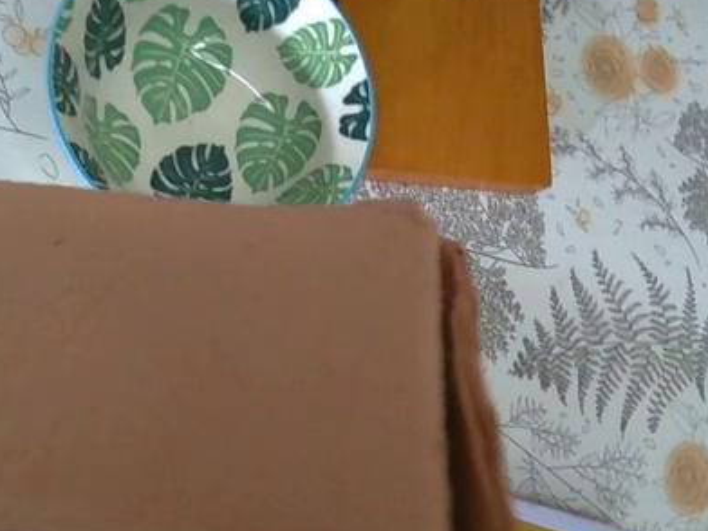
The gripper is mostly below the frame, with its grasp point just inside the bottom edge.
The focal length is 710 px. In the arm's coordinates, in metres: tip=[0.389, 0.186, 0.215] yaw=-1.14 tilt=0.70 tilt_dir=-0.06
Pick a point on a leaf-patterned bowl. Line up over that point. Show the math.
Leaf-patterned bowl: at (208, 76)
Spot straight below the gripper: (98, 435)
Offset right in the image ≈ 0.040 m
Offset up in the image ≈ 0.148 m
Image right, in the arm's axes = (cos(yaw), sin(yaw)) = (cos(-1.14), sin(-1.14)) = (0.418, -0.909)
Image up, in the arm's axes = (-sin(yaw), cos(yaw)) = (0.909, 0.418)
Move = offset right × image right + offset up × image up = 0.040 × (0.418, -0.909) + 0.148 × (0.909, 0.418) = (0.151, 0.026) m
Target = tip + move = (0.389, 0.186) + (0.151, 0.026) = (0.540, 0.212) m
Length of the move = √(0.151² + 0.026²) = 0.153 m
Lined up before the move (within 0.02 m)? 0.153 ≥ 0.02, so no
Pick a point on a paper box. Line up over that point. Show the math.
Paper box: at (224, 392)
Spot straight below the gripper: (98, 435)
Offset right in the image ≈ -0.020 m (as if seen from straight overhead; perspective puts the point's pixel right of the landing spot)
Offset up in the image ≈ 0.018 m
Image right, in the arm's axes = (cos(yaw), sin(yaw)) = (cos(-1.14), sin(-1.14)) = (0.418, -0.909)
Image up, in the arm's axes = (-sin(yaw), cos(yaw)) = (0.909, 0.418)
Move = offset right × image right + offset up × image up = -0.020 × (0.418, -0.909) + 0.018 × (0.909, 0.418) = (0.008, 0.026) m
Target = tip + move = (0.389, 0.186) + (0.008, 0.026) = (0.397, 0.212) m
Length of the move = √(0.008² + 0.026²) = 0.027 m
Lined up before the move (within 0.02 m)? 0.027 ≥ 0.02, so no
